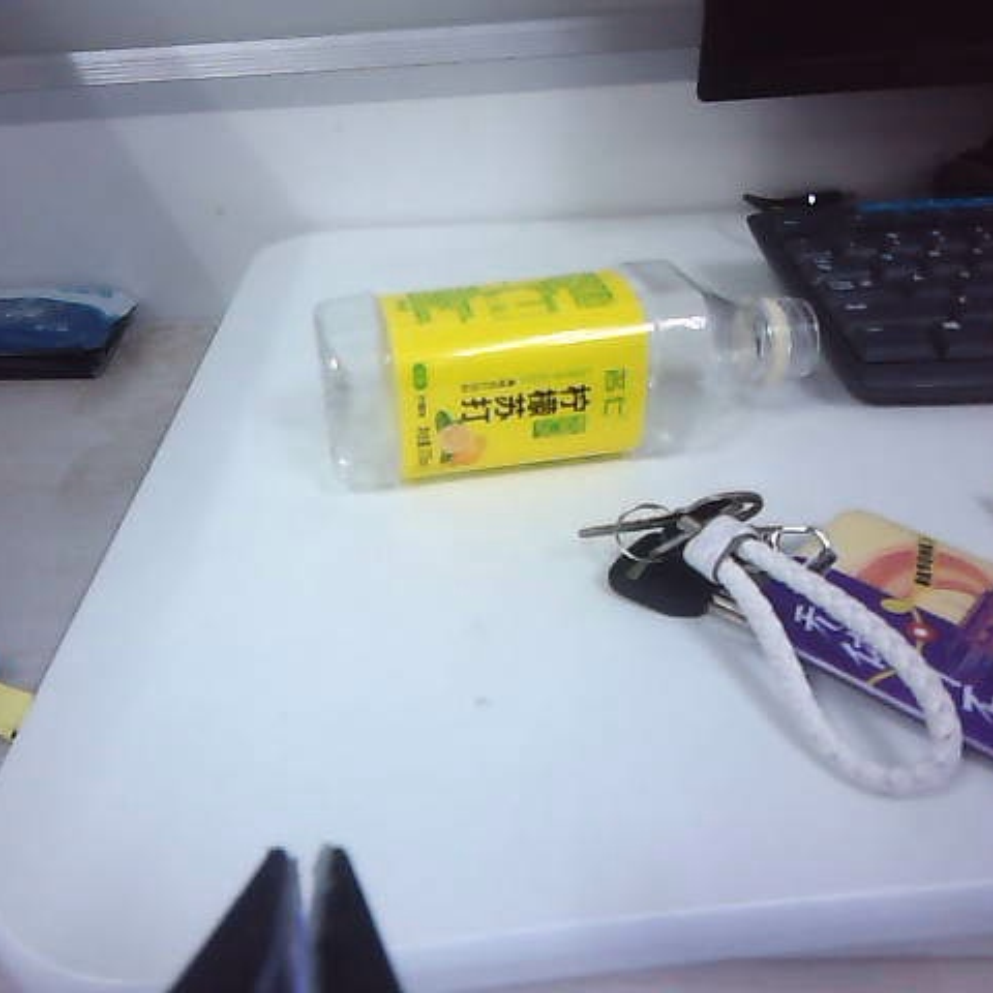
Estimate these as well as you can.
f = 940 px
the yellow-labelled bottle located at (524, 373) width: 0.06 metres
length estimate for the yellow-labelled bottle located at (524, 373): 0.18 metres
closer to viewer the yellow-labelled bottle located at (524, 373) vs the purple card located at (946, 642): the purple card
